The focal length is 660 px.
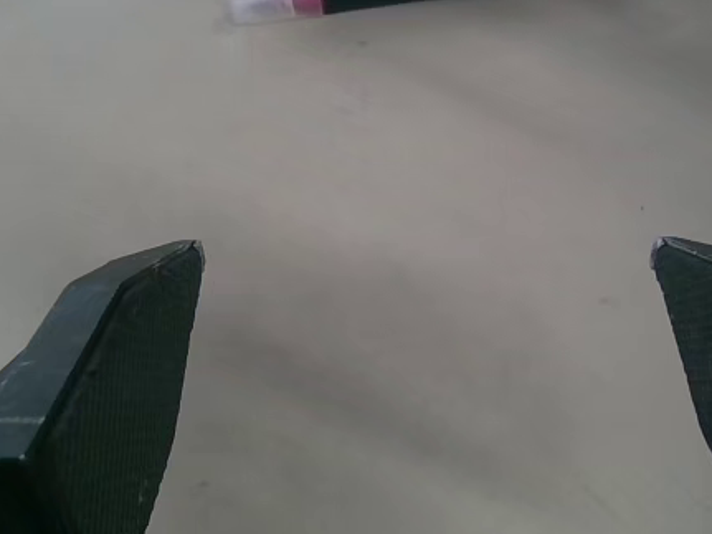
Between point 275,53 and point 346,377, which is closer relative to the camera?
point 346,377

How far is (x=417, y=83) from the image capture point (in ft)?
0.67

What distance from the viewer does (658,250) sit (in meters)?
0.10

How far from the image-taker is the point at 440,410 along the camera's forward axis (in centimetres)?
16.0

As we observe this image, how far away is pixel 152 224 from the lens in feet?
0.61

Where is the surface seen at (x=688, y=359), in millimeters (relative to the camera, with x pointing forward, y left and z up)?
(92, -47, -13)

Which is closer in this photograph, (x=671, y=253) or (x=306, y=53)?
(x=671, y=253)

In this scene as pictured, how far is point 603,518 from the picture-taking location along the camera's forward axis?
146 millimetres

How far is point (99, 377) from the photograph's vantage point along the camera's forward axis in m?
0.07

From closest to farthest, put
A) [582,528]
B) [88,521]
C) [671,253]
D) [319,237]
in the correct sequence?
[88,521] → [671,253] → [582,528] → [319,237]

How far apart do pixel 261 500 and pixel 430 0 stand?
0.538ft

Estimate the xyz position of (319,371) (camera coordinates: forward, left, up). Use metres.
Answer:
(0.163, 0.009, -0.026)

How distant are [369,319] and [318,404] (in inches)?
1.00

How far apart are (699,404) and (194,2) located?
20.3cm

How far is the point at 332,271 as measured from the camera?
17.7 cm

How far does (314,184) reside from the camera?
0.19 m

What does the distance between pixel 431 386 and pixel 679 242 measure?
0.262 ft

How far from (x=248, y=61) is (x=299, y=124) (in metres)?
0.03

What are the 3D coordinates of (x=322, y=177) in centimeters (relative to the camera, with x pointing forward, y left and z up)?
(19.1, 1.0, 2.6)

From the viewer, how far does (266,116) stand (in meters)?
0.20

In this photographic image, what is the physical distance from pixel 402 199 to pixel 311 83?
0.05m

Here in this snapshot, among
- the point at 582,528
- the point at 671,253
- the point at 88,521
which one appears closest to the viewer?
the point at 88,521

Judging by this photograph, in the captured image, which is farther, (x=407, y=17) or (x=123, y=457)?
(x=407, y=17)
